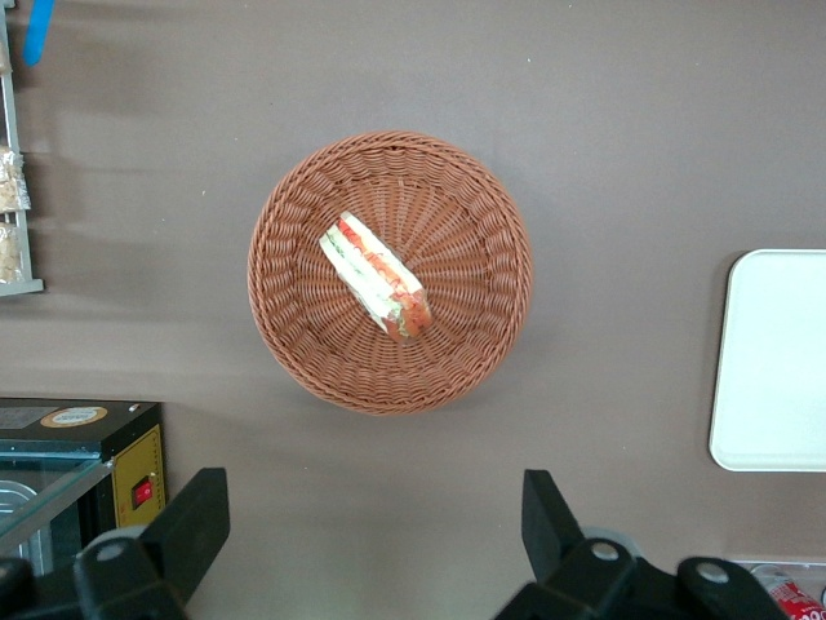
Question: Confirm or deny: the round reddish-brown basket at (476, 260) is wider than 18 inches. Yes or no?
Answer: no

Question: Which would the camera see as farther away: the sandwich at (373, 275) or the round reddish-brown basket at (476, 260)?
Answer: round reddish-brown basket

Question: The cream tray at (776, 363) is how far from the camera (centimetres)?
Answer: 58.3

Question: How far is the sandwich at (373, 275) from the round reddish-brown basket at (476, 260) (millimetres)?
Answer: 141

